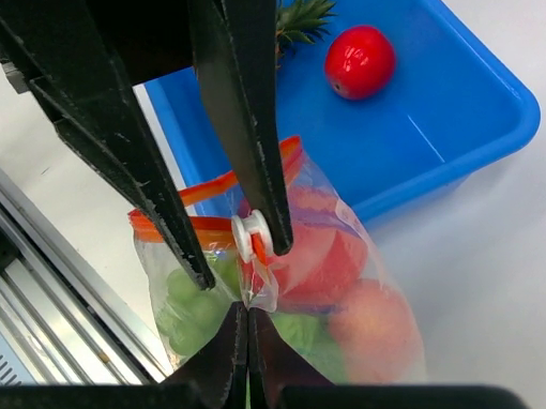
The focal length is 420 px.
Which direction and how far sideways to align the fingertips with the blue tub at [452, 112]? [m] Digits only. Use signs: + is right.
0.215
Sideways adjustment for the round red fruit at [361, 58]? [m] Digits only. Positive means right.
0.126
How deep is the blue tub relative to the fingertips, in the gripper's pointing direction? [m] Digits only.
0.320
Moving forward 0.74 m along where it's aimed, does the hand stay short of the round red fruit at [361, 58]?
No
